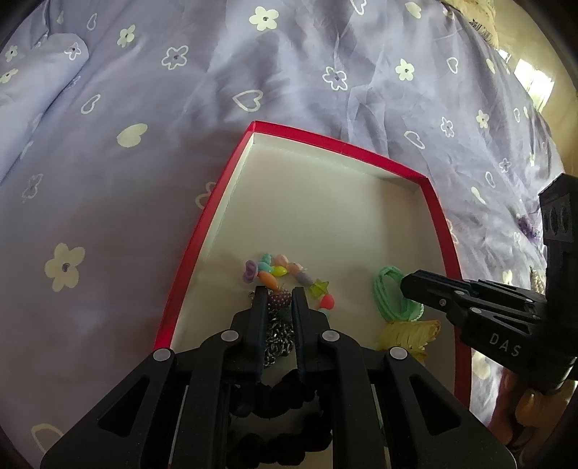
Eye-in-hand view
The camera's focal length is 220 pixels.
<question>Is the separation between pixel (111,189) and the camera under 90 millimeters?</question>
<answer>No.</answer>
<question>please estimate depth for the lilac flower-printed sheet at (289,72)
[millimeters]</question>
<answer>240 millimeters.</answer>
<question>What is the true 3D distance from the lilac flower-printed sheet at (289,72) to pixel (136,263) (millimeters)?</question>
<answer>286 millimeters.</answer>
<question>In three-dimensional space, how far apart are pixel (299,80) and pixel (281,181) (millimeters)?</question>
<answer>169 millimeters.</answer>
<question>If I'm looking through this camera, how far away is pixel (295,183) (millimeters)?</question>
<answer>200 millimeters.</answer>
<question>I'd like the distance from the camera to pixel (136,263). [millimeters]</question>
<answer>131 millimeters.</answer>
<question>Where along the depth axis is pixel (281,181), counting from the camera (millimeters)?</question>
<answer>198 millimeters.</answer>
